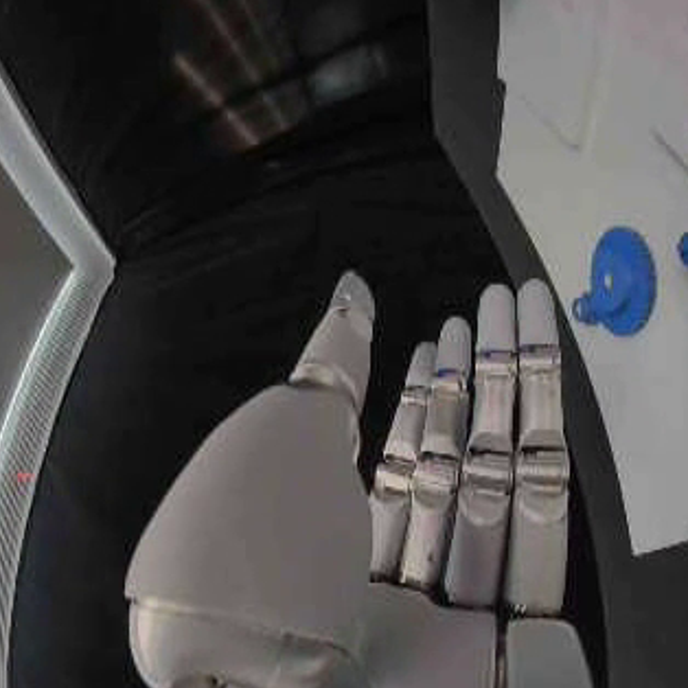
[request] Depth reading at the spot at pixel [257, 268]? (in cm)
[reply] 101.5
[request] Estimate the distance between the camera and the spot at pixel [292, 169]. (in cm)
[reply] 121.2
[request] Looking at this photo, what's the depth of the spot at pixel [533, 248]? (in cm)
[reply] 28.5
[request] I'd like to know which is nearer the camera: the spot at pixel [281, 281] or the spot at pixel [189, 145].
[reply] spot at pixel [281, 281]
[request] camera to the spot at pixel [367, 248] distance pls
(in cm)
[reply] 92.3
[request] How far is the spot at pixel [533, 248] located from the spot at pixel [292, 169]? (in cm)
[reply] 114.5
